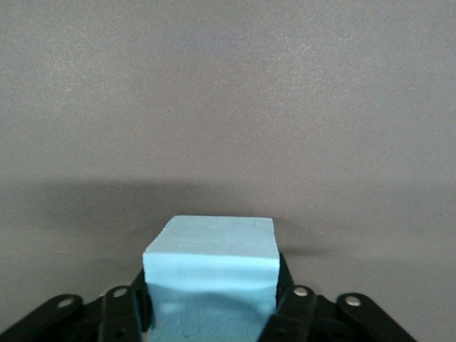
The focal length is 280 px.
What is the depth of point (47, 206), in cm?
18.1
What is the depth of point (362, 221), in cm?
18.4
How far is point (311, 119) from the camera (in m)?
0.18
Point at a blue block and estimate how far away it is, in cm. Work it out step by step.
Location: (211, 266)
Opposite edges: (145, 278), (277, 278)
Size in pixels = 277 − 145 = 132 px
Actual size ≈ 5.8 cm
Distance from the camera = focal length × actual size / size in pixels = 280 × 5.8 / 132 = 12.3 cm
